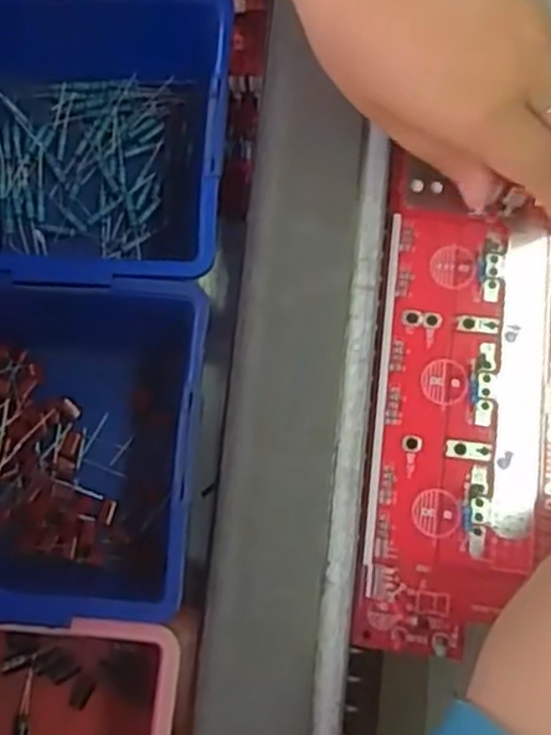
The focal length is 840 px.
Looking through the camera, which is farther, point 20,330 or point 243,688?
point 20,330

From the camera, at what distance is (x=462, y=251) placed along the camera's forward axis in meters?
0.314

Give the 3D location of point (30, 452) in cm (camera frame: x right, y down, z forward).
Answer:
(-10.2, 3.5, 34.3)

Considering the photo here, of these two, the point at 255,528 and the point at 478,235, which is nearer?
the point at 255,528

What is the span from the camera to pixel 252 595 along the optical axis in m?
0.285

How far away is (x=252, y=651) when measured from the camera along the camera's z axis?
0.930ft

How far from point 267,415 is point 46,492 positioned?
10.3cm

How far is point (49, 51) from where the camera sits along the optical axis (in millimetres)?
353

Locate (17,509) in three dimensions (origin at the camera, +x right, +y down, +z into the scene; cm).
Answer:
(-10.4, 5.8, 33.4)

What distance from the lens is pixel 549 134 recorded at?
278 millimetres

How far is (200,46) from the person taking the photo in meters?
0.345

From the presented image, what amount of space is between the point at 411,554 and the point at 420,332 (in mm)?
79

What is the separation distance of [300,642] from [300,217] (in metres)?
0.148

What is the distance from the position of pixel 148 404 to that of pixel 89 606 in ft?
0.314

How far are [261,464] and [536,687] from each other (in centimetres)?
11.3

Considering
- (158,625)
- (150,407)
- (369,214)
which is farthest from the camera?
(150,407)

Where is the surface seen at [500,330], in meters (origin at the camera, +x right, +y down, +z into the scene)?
(0.081, -0.013, 0.308)

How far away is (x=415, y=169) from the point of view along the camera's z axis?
1.045 feet

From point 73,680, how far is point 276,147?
0.222m

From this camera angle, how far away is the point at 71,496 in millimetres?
336

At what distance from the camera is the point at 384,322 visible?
12.23 inches

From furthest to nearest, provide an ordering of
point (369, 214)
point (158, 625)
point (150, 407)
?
point (150, 407)
point (369, 214)
point (158, 625)
